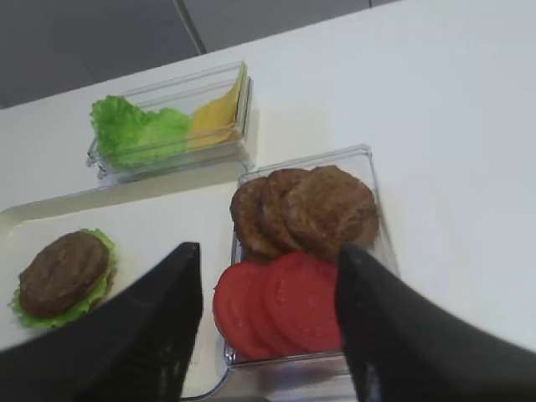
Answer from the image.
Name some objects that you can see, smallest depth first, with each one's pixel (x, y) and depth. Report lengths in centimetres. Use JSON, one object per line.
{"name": "red tomato slice", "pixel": [262, 323], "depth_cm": 30.3}
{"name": "red tomato slice", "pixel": [231, 298], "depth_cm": 31.2}
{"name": "red tomato slice", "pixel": [299, 289], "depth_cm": 32.5}
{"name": "brown burger patty", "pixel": [330, 208], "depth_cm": 36.8}
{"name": "brown burger patty", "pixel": [244, 208], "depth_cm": 37.0}
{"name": "brown burger patty", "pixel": [280, 182], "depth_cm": 38.0}
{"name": "clear plastic container", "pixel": [356, 161], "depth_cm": 39.2}
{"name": "green lettuce", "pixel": [100, 290], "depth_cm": 40.8}
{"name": "brown burger patty", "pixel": [63, 273], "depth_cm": 40.9}
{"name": "clear plastic container", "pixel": [235, 141], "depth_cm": 46.6}
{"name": "white cutting board", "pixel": [143, 232], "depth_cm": 47.7}
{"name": "yellow cheese slice", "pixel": [212, 124], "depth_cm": 51.2}
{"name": "green lettuce", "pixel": [127, 135], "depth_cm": 53.9}

